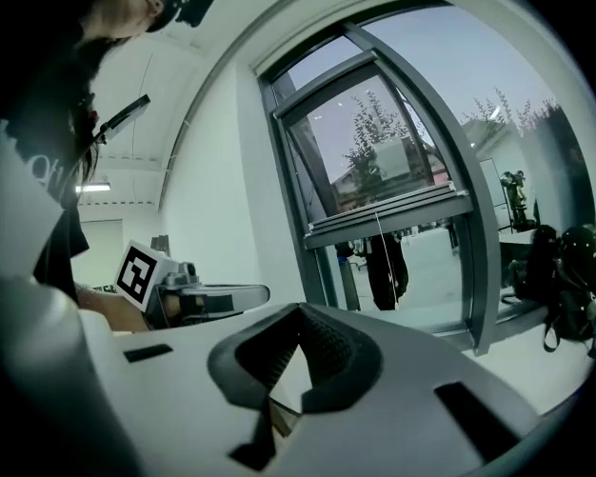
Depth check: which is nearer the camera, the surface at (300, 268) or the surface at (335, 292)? the surface at (300, 268)
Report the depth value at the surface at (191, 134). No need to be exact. approx. 1.03 metres
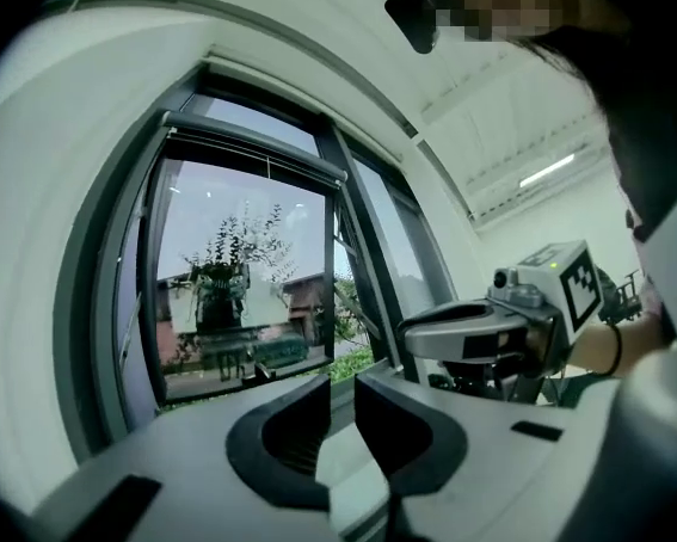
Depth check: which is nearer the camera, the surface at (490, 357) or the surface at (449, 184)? the surface at (490, 357)
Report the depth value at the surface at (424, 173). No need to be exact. approx. 1.29 metres
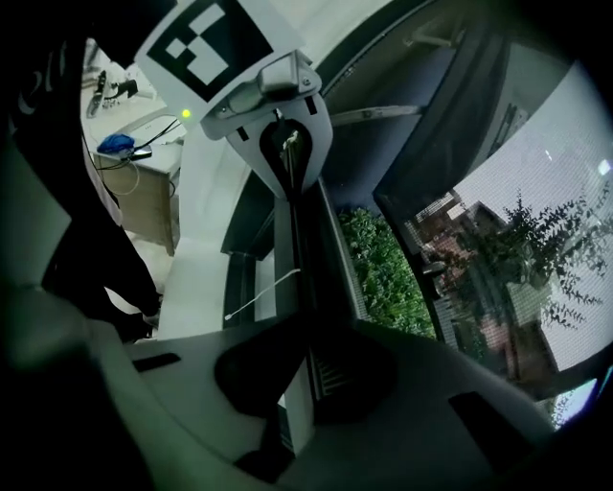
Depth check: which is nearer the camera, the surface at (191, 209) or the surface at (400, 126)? the surface at (400, 126)
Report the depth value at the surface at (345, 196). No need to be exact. approx. 0.58 metres
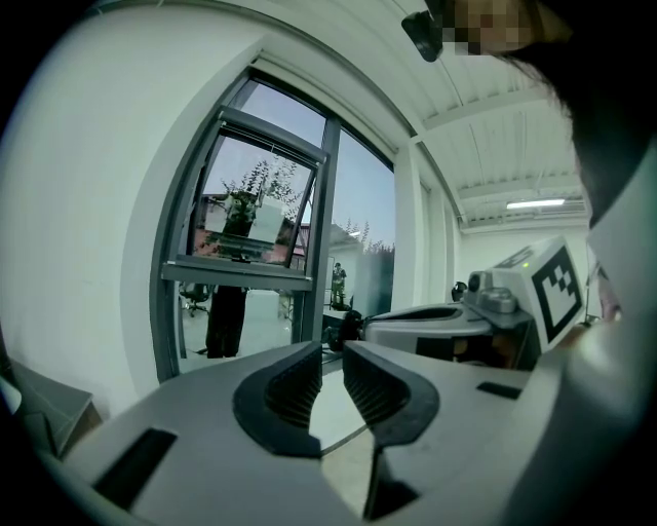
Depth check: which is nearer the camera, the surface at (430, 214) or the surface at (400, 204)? the surface at (400, 204)
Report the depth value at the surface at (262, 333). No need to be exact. approx. 0.83 metres
